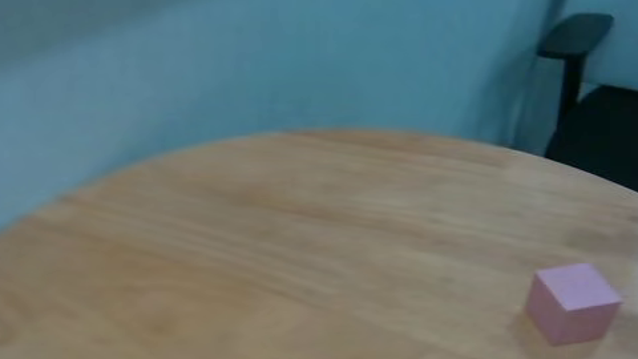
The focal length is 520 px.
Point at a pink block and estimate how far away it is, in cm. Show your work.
Pixel: (572, 302)
Edge pixels: (568, 266), (578, 340)
Apparent span = sqrt((578 - 568)^2 + (340 - 266)^2) = 75 px
True span: about 4.0 cm
Depth = focal length * true span / apparent span = 520 * 4.0 / 75 = 27.7 cm
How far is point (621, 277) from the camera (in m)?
0.315
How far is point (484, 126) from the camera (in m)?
1.137
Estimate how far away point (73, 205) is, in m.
0.458
